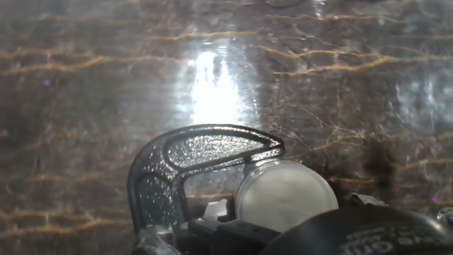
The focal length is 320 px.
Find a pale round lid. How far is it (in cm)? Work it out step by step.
Pixel: (285, 194)
Opposite edges: (236, 213), (322, 178)
Size in pixels = √((322 - 236)² + (213 - 178)²) = 93 px
Physical size ≈ 6.1 cm
Distance = focal length × physical size / size in pixels = 320 × 6.1 / 93 = 21.0 cm
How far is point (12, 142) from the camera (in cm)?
28.7
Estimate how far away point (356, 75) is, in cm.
29.2
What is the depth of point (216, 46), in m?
0.29
